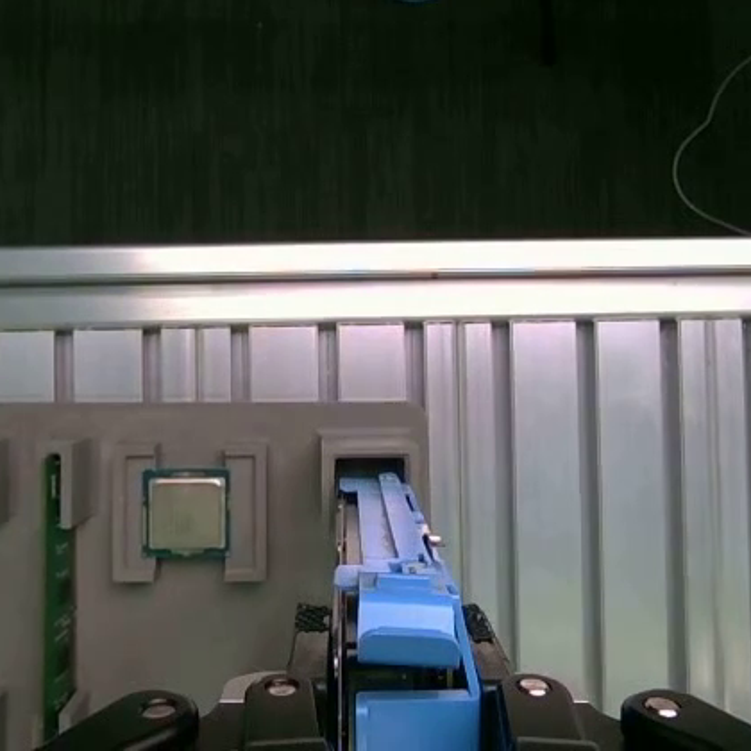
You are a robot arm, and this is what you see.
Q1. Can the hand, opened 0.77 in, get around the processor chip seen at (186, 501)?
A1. no

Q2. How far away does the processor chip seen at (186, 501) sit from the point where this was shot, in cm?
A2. 29.6 cm

